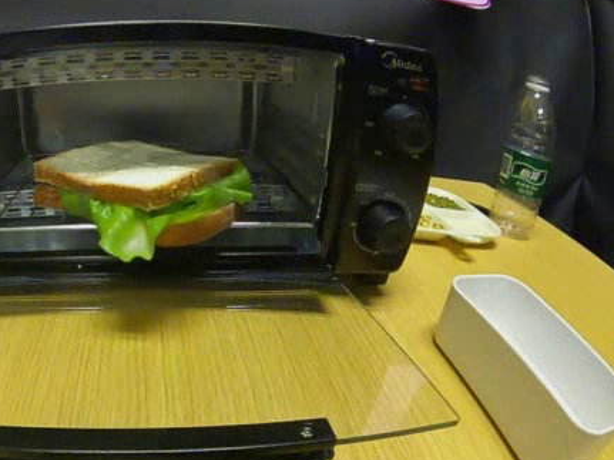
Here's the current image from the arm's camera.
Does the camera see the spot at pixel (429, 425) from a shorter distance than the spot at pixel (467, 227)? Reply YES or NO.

YES

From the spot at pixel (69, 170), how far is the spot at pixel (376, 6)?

Approximately 24.2 inches.

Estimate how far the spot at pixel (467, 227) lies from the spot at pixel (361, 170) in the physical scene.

Looks like 9.0 inches.

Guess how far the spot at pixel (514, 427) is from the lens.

Roughly 7.9 inches from the viewpoint.

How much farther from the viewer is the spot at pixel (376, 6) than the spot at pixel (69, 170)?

About 16.0 inches further away.

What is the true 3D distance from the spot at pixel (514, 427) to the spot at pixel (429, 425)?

Approximately 1.9 inches.

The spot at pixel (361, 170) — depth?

I'd estimate 10.8 inches.

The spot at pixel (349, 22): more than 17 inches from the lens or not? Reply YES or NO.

YES

